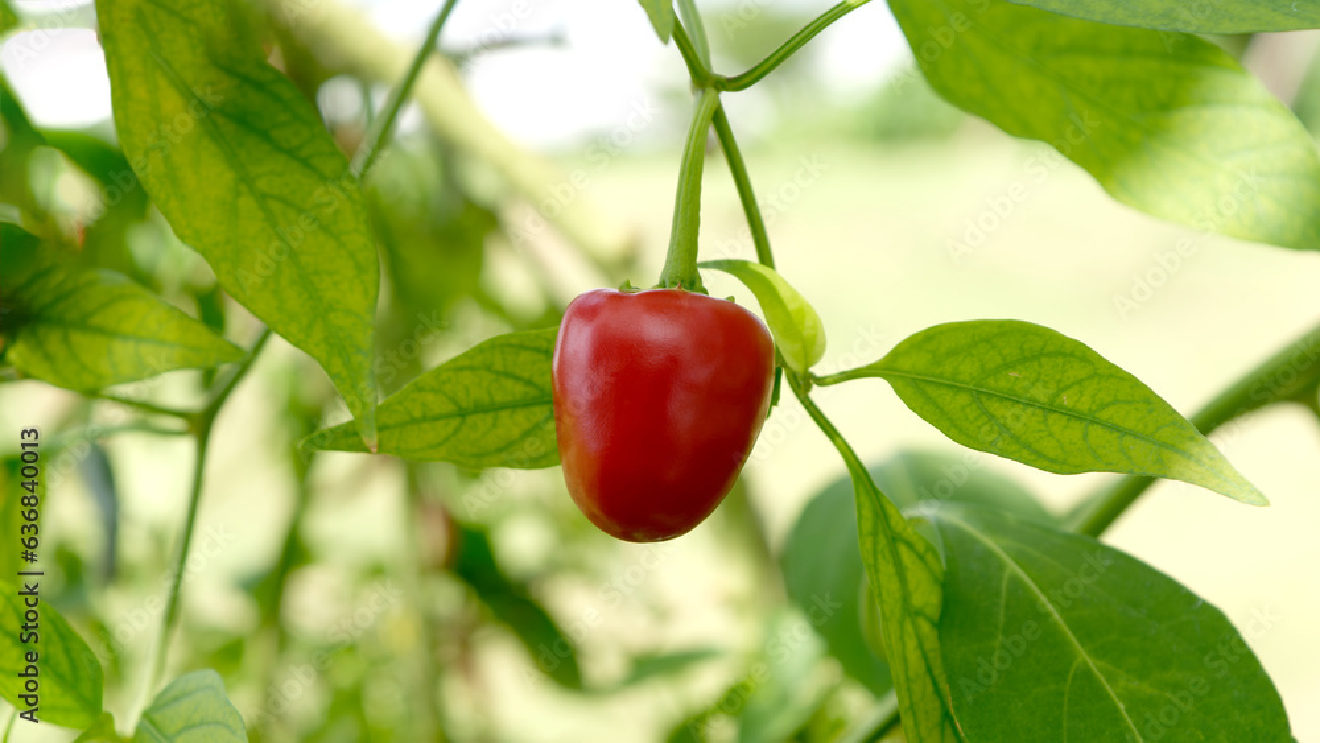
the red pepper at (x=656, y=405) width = 1.0 inches
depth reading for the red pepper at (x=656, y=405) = 6.9 inches
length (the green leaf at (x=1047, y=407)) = 2.0 inches
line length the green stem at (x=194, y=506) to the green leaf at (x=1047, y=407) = 5.1 inches
